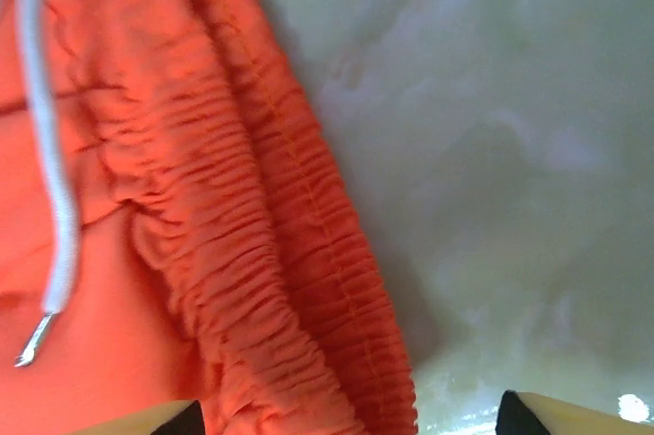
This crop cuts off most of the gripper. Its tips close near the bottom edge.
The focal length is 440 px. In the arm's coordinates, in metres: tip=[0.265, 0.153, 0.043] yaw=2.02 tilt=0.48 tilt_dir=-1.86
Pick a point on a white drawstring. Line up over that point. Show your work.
White drawstring: pixel (62, 213)
Where the gripper would land: (365, 400)
Error right in the picture ≈ -0.082 m
Error up in the picture ≈ 0.043 m
Picture right, in the arm's axes = (cos(yaw), sin(yaw)) = (cos(2.02), sin(2.02)) = (-0.434, 0.901)
Picture up, in the arm's axes = (-sin(yaw), cos(yaw)) = (-0.901, -0.434)
Move = error right * picture right + error up * picture up = -0.082 * (-0.434, 0.901) + 0.043 * (-0.901, -0.434) = (-0.003, -0.093) m
Goal = tip + move = (0.265, 0.153) + (-0.003, -0.093) = (0.262, 0.060) m
Length of the move = sqrt((-0.003)^2 + (-0.093)^2) = 0.093 m
Already lined up (within 0.02 m)? 0.093 >= 0.02, so no
